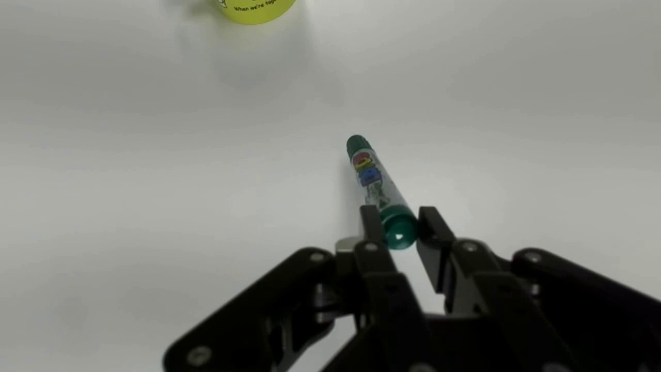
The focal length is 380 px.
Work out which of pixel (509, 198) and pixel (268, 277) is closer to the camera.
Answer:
The nearer one is pixel (268, 277).
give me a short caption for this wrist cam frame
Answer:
Gripper closing on a green-capped marker
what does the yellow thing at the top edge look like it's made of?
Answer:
Probably plastic or ceramic, hard to tell
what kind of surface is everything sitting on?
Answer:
A plain, smooth white surface
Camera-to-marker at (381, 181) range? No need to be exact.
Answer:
19 cm, roughly.
